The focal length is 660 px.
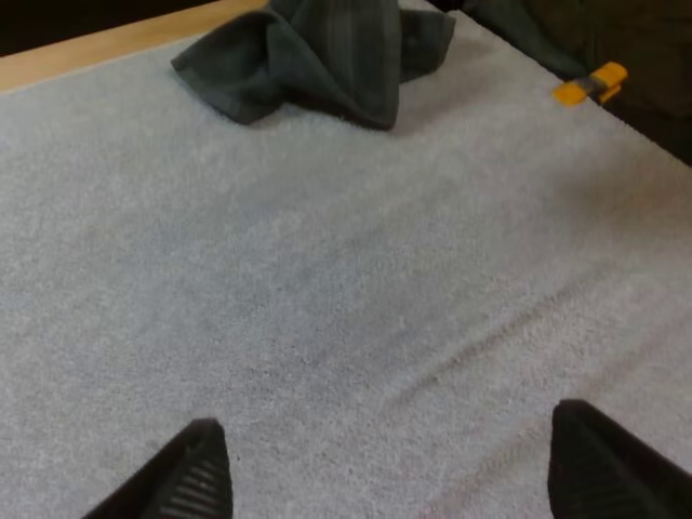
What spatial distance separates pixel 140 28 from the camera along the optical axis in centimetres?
70.4

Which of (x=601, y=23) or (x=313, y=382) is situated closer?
(x=313, y=382)

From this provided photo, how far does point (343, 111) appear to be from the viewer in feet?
2.029

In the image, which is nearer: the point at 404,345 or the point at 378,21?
the point at 404,345

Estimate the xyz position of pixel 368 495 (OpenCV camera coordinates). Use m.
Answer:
(0.006, 0.130, 0.384)

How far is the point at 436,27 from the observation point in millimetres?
683

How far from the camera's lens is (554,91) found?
0.694m

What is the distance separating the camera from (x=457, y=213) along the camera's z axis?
55.2 centimetres

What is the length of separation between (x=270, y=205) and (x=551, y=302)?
232 mm

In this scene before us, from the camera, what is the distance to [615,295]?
0.513 m

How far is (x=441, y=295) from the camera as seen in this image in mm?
489

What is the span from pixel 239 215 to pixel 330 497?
0.235 meters

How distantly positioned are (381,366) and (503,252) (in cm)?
15.4

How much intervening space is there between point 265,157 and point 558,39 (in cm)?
39.2

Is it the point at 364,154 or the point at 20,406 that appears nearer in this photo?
the point at 20,406

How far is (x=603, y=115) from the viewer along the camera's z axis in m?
0.679

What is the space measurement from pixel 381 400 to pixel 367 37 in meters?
0.336

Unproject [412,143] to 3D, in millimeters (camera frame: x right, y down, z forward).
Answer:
(50, -118, 606)

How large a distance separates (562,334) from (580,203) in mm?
153

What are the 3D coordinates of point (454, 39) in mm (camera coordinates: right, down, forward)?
(107, -258, 738)

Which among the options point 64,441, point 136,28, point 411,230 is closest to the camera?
point 64,441

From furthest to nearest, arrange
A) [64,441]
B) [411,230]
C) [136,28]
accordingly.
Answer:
[136,28], [411,230], [64,441]

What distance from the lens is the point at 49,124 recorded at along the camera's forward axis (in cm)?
56.1
